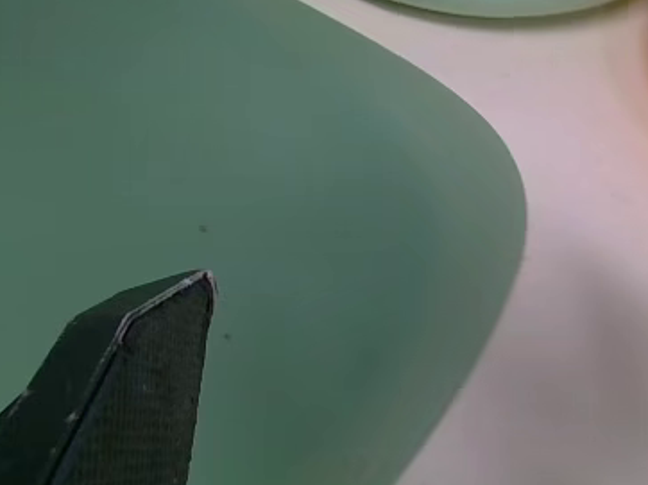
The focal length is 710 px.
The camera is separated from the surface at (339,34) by 23.8cm.
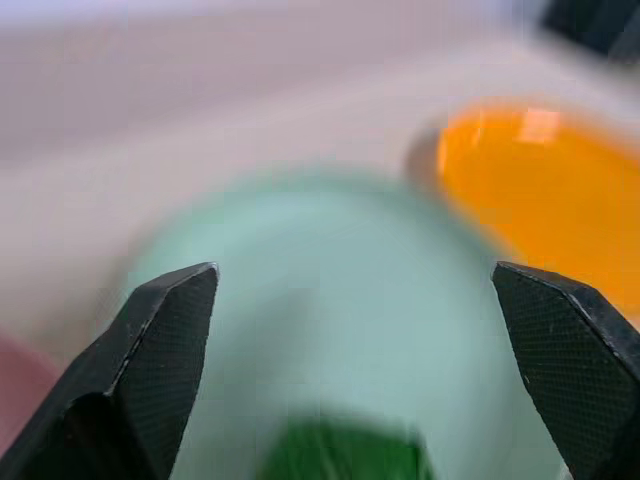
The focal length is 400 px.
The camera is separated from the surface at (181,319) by 7.8cm.
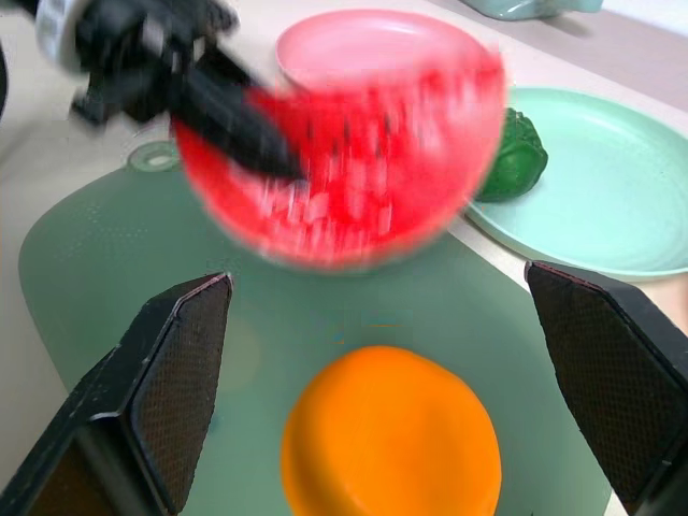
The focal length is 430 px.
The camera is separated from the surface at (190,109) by 17.1cm.
